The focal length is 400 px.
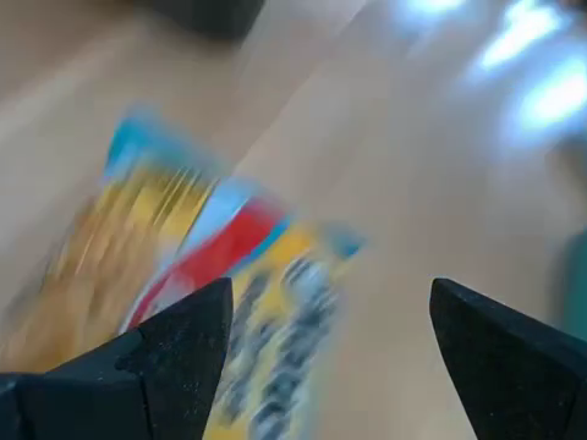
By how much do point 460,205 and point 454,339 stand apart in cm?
17.4

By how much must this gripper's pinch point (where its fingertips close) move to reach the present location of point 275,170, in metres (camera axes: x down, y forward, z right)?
(-0.046, 0.097, -0.019)

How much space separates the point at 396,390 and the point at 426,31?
10.35 inches

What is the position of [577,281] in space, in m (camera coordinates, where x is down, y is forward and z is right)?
(0.038, 0.244, 0.177)

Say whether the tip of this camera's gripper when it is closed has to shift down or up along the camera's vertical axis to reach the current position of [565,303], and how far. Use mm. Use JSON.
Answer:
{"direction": "down", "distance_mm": 32}

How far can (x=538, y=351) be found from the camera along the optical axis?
0.065 meters

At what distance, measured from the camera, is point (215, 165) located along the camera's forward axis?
19.4 centimetres

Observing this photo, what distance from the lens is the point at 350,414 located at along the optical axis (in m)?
0.173

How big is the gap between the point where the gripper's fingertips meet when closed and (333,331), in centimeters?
8.2

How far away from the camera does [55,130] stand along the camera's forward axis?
17.1cm

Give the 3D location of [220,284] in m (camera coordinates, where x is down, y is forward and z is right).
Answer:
(0.016, 0.101, -0.019)

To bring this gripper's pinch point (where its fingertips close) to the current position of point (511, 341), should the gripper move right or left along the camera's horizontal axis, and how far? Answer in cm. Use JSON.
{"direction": "right", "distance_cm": 3.0}

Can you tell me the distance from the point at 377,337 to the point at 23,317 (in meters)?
0.149

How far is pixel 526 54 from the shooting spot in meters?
0.352

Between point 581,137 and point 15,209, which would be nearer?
point 15,209

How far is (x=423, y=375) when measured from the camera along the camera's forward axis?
7.63 inches

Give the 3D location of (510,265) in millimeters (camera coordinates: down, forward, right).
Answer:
(29, 245, 135)

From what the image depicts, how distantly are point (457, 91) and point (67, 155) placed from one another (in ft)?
0.854

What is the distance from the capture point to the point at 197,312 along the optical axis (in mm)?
82

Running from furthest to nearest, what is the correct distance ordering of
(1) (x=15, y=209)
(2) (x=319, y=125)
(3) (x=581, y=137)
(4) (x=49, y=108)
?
(3) (x=581, y=137) > (2) (x=319, y=125) > (4) (x=49, y=108) > (1) (x=15, y=209)

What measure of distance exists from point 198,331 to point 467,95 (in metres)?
0.286

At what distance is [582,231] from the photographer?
28.7 centimetres

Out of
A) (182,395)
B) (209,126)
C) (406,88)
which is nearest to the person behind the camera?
(182,395)

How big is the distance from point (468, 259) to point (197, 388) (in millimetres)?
198

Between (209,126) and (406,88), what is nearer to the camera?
(209,126)

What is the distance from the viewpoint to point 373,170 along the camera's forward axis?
0.760 ft

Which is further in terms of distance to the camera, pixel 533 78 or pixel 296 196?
pixel 533 78
